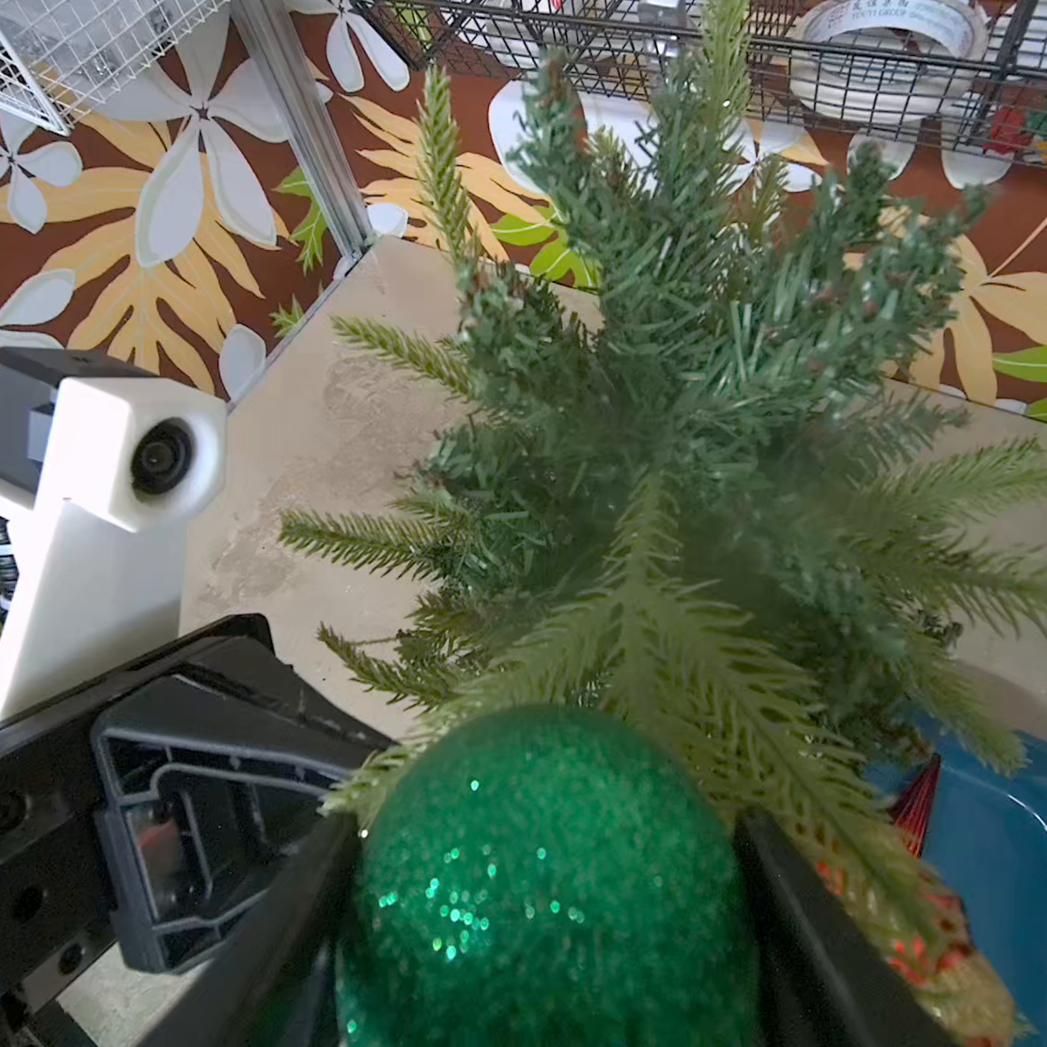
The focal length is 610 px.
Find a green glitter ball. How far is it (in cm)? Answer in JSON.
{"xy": [546, 910], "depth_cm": 6.8}
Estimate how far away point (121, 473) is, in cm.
14.1
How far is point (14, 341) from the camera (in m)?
0.51
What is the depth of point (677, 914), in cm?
7.0
